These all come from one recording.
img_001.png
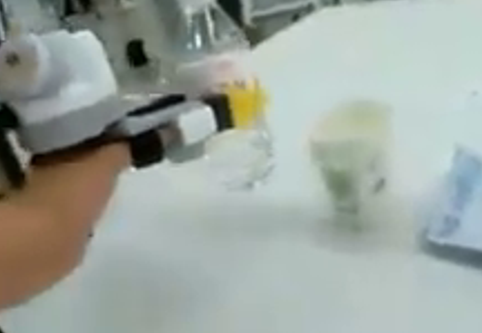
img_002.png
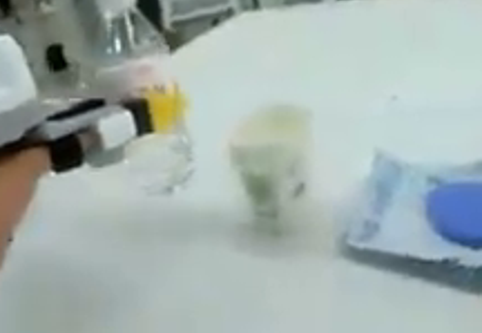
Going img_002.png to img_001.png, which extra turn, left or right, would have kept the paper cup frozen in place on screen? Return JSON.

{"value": "right"}

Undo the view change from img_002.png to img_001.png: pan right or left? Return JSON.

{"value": "right"}

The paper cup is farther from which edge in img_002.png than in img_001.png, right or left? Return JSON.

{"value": "right"}

